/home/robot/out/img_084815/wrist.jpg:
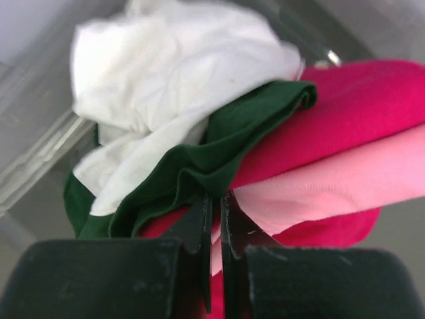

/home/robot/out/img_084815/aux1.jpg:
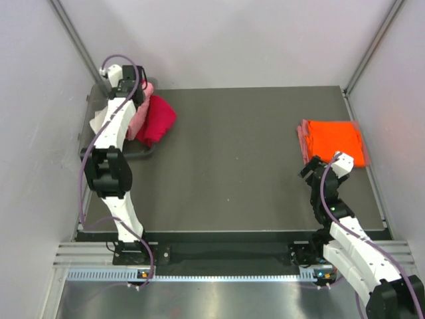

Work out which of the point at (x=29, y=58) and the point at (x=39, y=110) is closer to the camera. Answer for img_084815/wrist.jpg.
point at (x=29, y=58)

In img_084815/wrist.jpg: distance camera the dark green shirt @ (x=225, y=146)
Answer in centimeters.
12.9

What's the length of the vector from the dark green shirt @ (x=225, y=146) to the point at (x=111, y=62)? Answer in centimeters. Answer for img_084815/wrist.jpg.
17.4

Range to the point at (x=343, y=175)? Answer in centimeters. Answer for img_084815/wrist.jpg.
13.2

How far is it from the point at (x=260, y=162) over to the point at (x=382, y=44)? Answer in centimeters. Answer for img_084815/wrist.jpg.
28.6

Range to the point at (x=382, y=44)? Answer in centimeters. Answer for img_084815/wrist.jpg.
30.8

